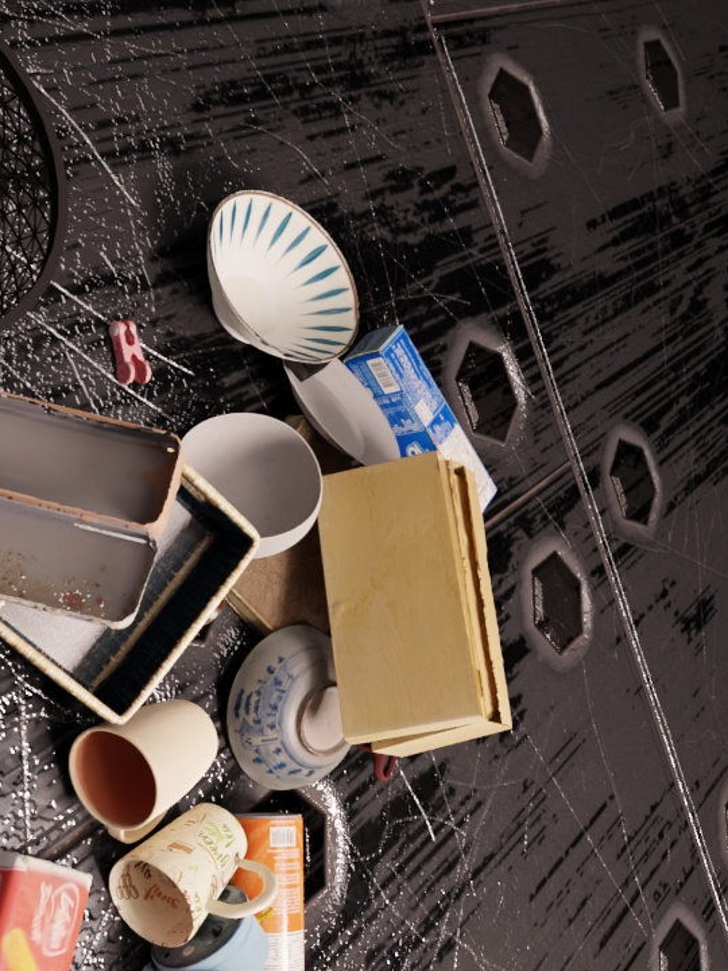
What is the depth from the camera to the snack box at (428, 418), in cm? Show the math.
Edges: (371, 331), (482, 512)
Real span parallel to the image plane ≈ 22.7 cm
Span in pixels = √((482 − 371)² + (512 − 331)²) = 212 px
Focal length ≈ 1240 px
Depth = focal length × real span ÷ span in pixels = 1240 × 22.7 ÷ 212 = 132.8 cm
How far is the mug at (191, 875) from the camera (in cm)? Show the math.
Edges: (120, 916), (245, 835)
Real span parallel to the image plane ≈ 11.9 cm
Span in pixels = √((245 − 120)² + (916 − 835)²) = 149 px
Depth = focal length × real span ÷ span in pixels = 1240 × 11.9 ÷ 149 = 99.0 cm
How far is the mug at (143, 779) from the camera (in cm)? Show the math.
Edges: (89, 814), (199, 705)
Real span parallel to the image plane ≈ 12.3 cm
Span in pixels = √((199 − 89)² + (814 − 705)²) = 155 px
Depth = focal length × real span ÷ span in pixels = 1240 × 12.3 ÷ 155 = 98.4 cm
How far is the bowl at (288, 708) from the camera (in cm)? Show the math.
Edges: (289, 626), (289, 789)
Real span parallel to the image plane ≈ 14.7 cm
Span in pixels = 789 − 626 = 163 px
Depth = focal length × real span ÷ span in pixels = 1240 × 14.7 ÷ 163 = 111.8 cm
